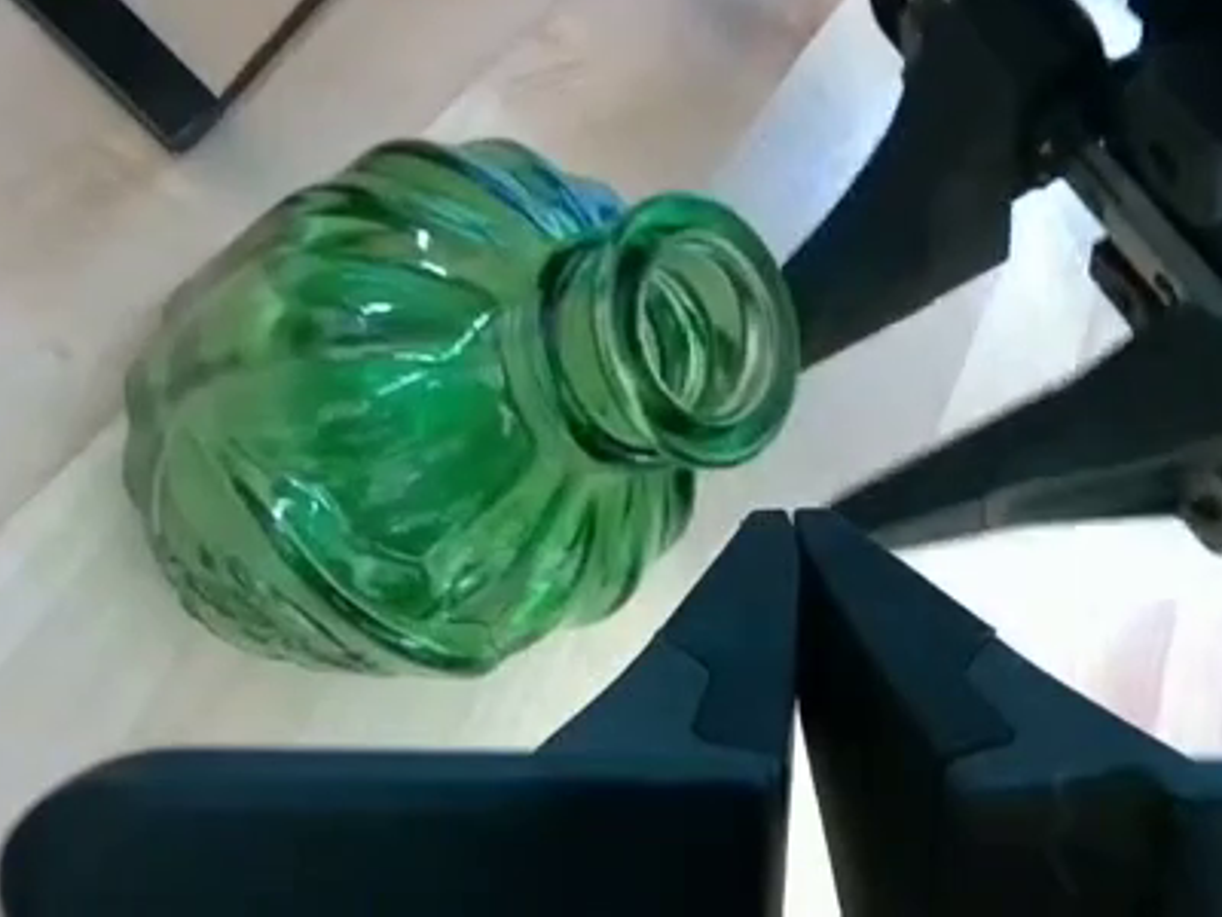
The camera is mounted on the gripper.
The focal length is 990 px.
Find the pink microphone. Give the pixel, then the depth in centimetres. I'd need a view that shows the pink microphone, and this one doesn't.
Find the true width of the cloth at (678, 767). I can't spot any cloth.
Need depth of the round green vase at (429, 414) from the camera. Roughly 10.8 cm
